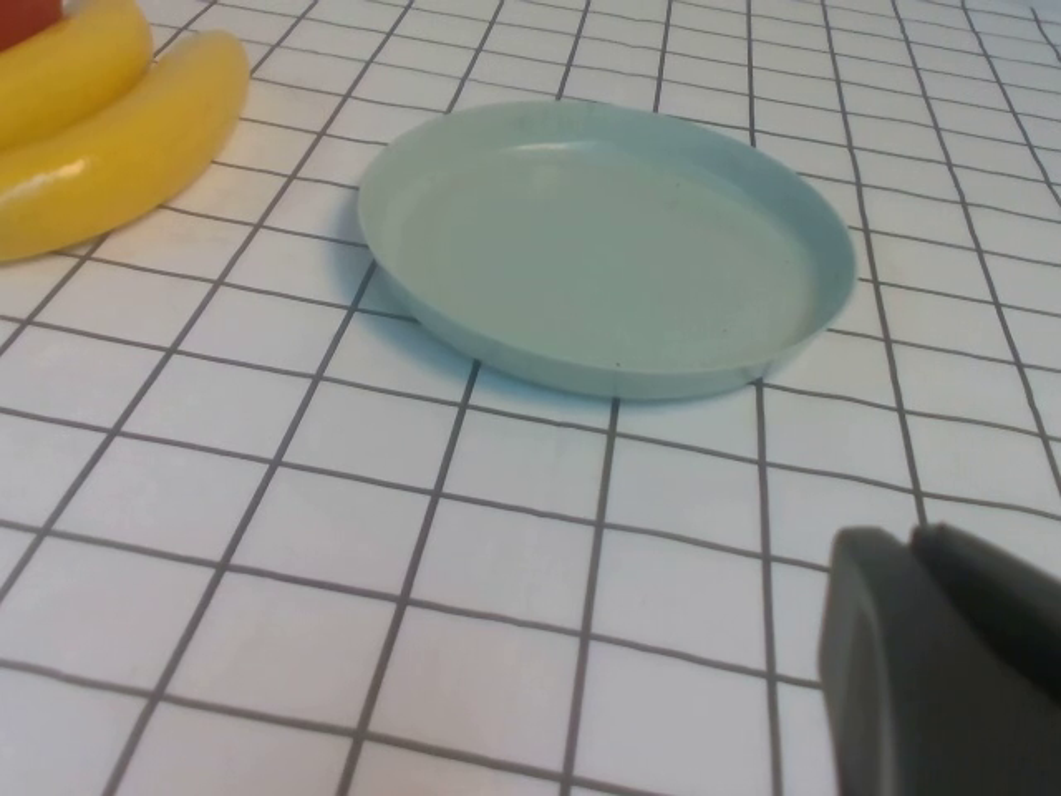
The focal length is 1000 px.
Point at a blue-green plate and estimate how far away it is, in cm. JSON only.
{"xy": [605, 242], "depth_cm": 41.0}
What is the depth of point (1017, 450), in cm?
34.7
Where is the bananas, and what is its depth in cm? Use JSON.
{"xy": [118, 143], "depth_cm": 36.9}
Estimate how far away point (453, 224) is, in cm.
41.0
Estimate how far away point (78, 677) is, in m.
0.248
